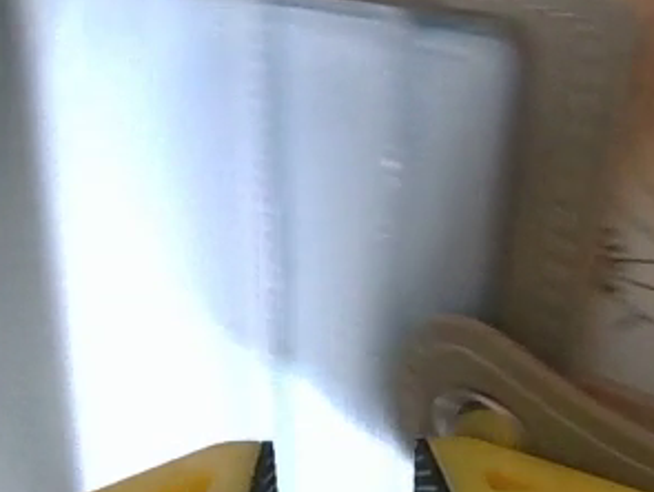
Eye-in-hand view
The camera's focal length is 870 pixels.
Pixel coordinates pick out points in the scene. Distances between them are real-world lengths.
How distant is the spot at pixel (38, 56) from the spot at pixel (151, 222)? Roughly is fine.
approximately 27 mm
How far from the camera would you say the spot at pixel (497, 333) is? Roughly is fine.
approximately 95 mm
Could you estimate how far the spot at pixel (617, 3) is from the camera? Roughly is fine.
approximately 81 mm
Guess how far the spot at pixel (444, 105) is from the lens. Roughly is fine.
approximately 90 mm
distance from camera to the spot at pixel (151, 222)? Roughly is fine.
approximately 110 mm
